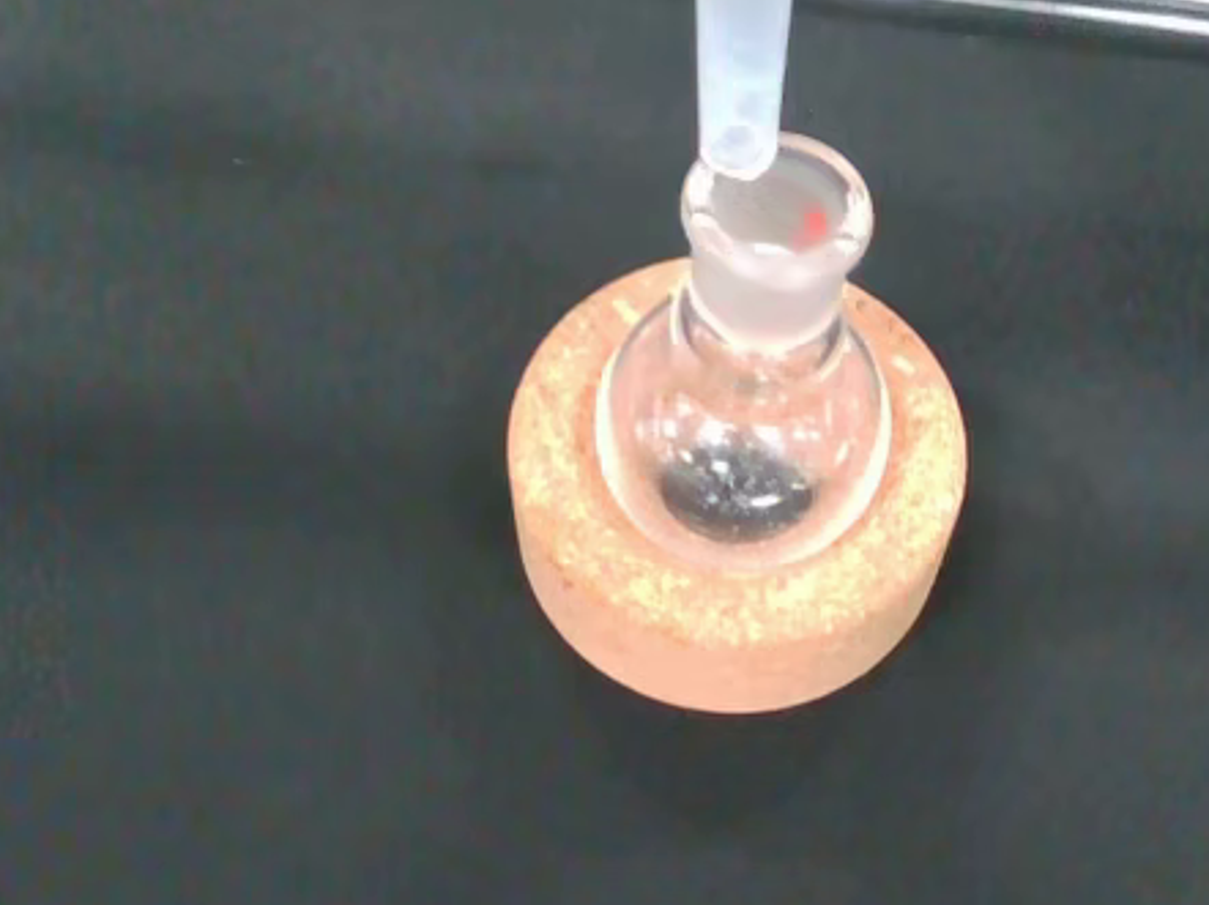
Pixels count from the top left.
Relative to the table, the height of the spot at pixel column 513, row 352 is 0.0 cm.
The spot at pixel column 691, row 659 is 2.0 cm above the table.
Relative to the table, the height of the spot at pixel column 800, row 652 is 2.1 cm.
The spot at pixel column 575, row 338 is 3.0 cm above the table.
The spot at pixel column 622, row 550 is 2.9 cm above the table.
